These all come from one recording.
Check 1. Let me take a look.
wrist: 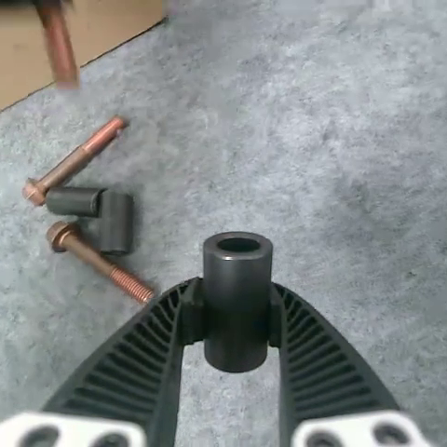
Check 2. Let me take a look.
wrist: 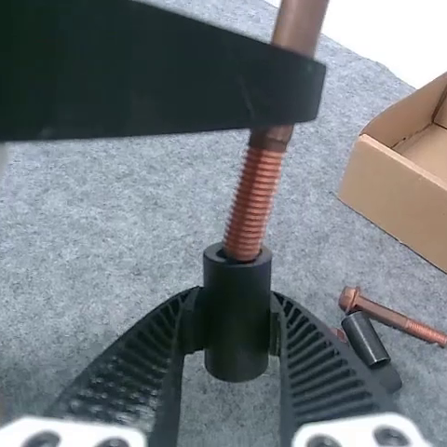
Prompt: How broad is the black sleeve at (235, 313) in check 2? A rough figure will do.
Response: 2 centimeters

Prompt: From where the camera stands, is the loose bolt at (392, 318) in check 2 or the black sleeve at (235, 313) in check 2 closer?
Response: The black sleeve

